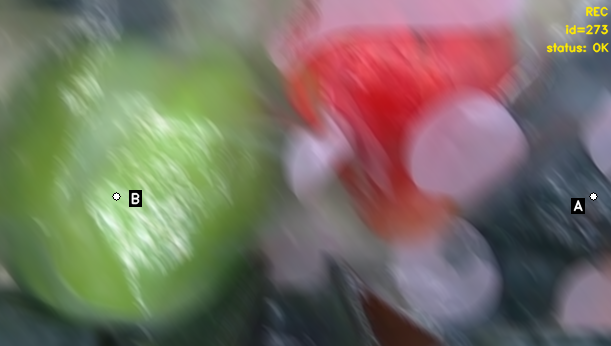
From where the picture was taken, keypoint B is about 12.9 cm away.
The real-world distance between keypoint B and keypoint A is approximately 10.3 cm.
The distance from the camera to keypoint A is 11.9 cm.
